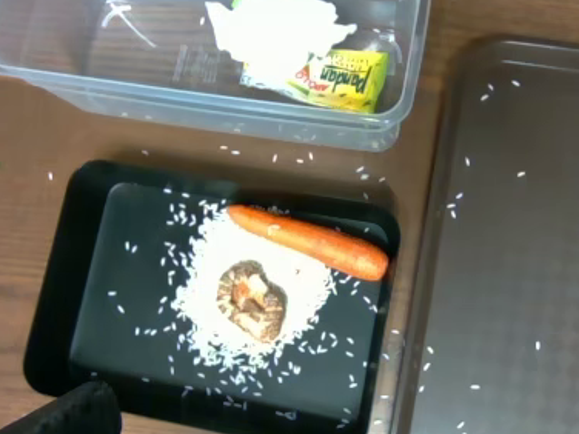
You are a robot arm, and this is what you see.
### distance from camera to the spot at pixel (133, 37)? (in cm) Round it. Answer in JSON.
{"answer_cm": 49}

### Depth to the spot at pixel (140, 106), please. (in cm) Round it. Answer in JSON.
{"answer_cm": 42}

### I want to know how far the spot at pixel (108, 96) is from the spot at pixel (133, 37). (in cm) Round it. Answer in JSON.
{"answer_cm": 12}

### So which is further, the spot at pixel (79, 48) or the spot at pixel (233, 291)? Answer in JSON.
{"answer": "spot at pixel (79, 48)"}

### The spot at pixel (191, 399) — depth? (in cm) Round it. Answer in JSON.
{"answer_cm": 41}

### Check whether the distance from the camera to the spot at pixel (108, 96) is below 20 cm. Answer in JSON.
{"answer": false}

### From where this photo was taken, how far away is the spot at pixel (341, 193)? (in cm) Round it. Answer in JSON.
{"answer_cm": 42}

